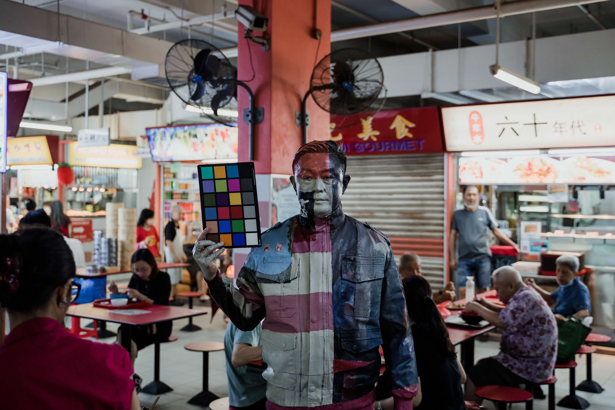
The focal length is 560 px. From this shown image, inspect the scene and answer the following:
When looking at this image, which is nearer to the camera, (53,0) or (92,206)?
(53,0)

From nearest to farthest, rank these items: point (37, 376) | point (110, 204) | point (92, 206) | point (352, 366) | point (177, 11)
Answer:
point (37, 376), point (352, 366), point (177, 11), point (110, 204), point (92, 206)

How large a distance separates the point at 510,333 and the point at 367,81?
97.5 inches

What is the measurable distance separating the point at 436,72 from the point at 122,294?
5.82 m

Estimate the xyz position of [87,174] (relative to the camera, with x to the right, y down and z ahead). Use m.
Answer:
(-6.26, -0.88, 16.00)

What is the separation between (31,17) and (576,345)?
6.85 m

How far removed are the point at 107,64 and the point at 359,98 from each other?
4.65 meters

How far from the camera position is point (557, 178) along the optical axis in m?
7.91

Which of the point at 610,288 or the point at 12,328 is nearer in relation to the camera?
the point at 12,328

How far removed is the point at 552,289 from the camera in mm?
7551

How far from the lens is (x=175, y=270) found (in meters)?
10.2

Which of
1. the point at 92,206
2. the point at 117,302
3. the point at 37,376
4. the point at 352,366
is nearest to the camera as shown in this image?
the point at 37,376

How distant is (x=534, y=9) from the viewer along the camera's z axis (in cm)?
598

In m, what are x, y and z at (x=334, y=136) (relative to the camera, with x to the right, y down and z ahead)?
(0.45, -1.13, 9.23)

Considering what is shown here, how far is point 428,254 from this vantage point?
28.0ft

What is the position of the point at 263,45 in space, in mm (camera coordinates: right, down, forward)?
(-396, -1427, 5008)

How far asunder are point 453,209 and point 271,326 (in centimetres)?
696

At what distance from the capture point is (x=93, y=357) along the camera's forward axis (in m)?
1.47

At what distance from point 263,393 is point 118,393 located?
2.24m

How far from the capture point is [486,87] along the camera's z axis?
8266 millimetres

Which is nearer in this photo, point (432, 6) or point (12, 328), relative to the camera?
point (12, 328)

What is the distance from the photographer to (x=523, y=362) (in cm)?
432

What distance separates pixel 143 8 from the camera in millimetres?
8812
